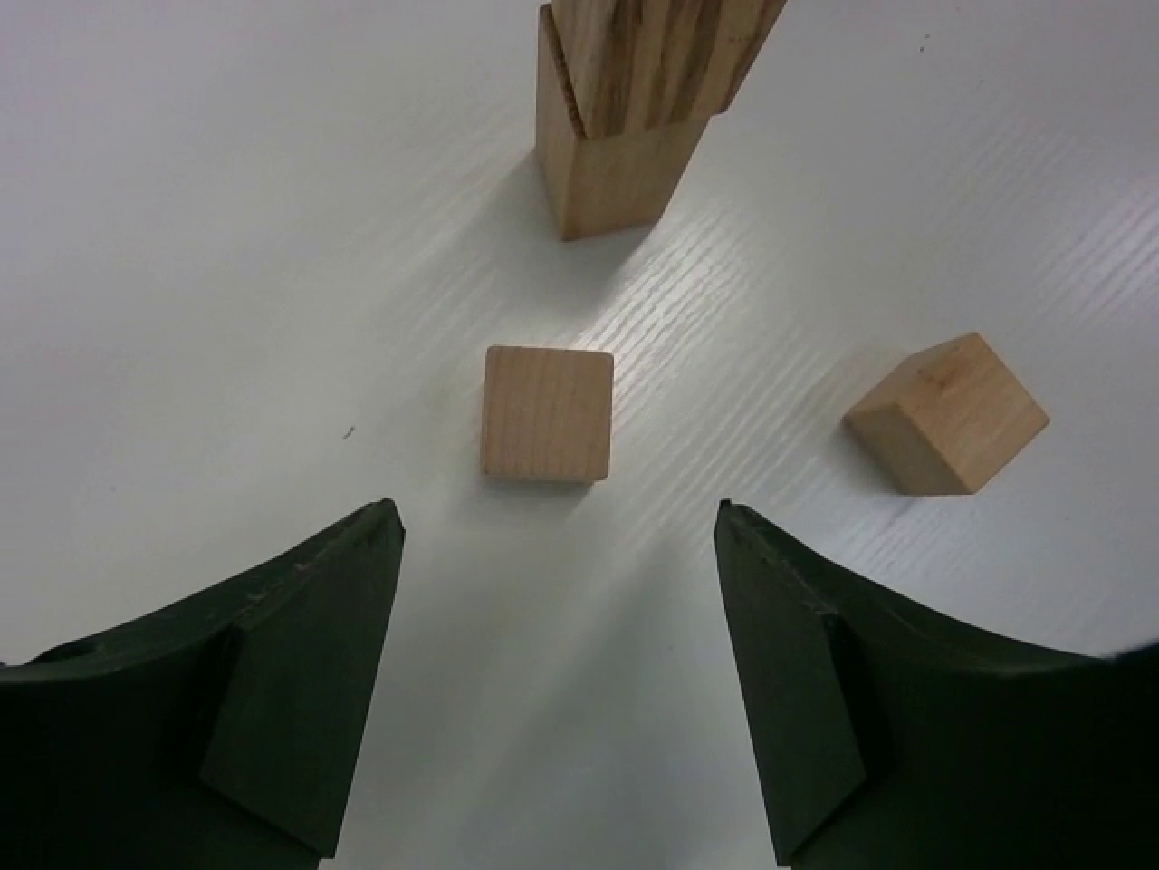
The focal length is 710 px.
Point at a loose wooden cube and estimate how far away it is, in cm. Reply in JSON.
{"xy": [547, 414], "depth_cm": 16.3}
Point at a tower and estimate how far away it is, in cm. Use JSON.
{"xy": [625, 136], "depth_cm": 14.4}
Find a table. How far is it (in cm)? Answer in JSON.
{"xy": [218, 272], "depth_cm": 18.7}
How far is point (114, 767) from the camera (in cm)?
6.2
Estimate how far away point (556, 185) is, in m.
0.175
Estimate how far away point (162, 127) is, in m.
0.189
